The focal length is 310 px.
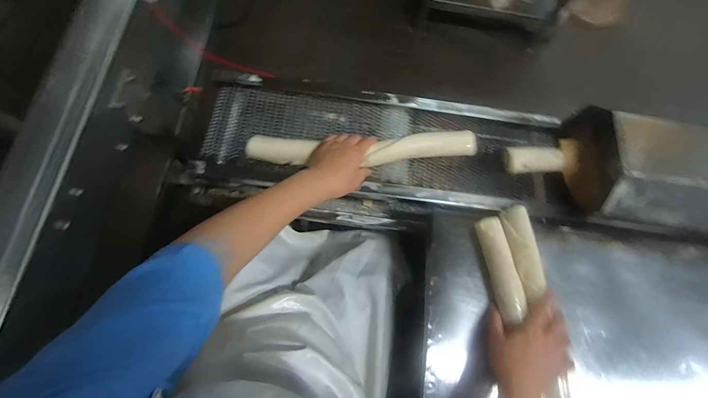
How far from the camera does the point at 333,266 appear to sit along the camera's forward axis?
2.171 ft

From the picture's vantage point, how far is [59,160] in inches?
21.24

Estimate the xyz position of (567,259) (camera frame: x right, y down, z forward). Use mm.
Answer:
(391, 112, 575)

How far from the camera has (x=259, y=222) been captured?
0.422 meters

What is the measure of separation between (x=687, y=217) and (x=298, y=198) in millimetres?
673

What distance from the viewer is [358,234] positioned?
0.766 meters

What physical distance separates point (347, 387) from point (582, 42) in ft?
6.354

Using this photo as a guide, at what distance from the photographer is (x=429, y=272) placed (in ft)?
1.880

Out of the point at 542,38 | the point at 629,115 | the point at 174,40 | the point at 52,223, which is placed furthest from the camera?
the point at 542,38

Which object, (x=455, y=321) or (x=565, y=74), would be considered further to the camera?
(x=565, y=74)

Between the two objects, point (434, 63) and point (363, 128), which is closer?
point (363, 128)

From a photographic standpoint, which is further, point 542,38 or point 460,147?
point 542,38

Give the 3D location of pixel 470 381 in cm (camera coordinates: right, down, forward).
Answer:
(18.8, 29.4, 50.6)

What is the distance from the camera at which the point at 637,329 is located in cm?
55.6

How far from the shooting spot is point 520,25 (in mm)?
1607

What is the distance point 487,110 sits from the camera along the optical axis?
0.646 m

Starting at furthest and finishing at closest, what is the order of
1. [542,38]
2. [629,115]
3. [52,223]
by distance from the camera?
[542,38], [629,115], [52,223]

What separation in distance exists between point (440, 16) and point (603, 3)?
3.625 ft

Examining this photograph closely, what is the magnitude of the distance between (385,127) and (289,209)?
0.290 m

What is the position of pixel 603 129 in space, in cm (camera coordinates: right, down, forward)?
(44.7, -12.4, 56.2)

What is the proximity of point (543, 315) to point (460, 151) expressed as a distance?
30.9 cm

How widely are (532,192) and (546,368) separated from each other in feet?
1.053

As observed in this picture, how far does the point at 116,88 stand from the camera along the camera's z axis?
2.020 feet
